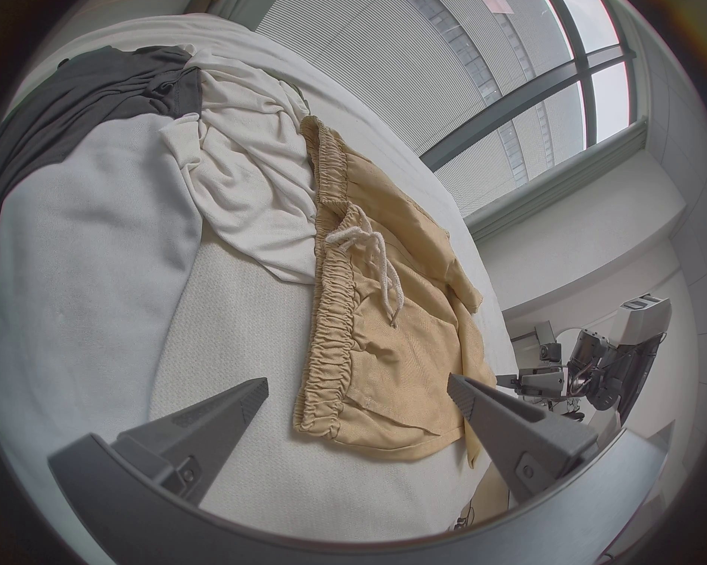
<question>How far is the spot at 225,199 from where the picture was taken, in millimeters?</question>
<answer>105 millimeters</answer>
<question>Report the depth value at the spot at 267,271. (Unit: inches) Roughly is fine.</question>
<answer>5 inches</answer>
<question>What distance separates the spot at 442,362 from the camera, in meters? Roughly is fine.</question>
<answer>0.24 meters</answer>
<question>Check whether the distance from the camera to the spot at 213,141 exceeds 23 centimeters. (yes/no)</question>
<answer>no</answer>
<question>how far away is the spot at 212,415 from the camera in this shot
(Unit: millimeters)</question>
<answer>48 millimeters</answer>
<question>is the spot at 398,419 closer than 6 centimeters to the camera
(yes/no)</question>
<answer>no</answer>
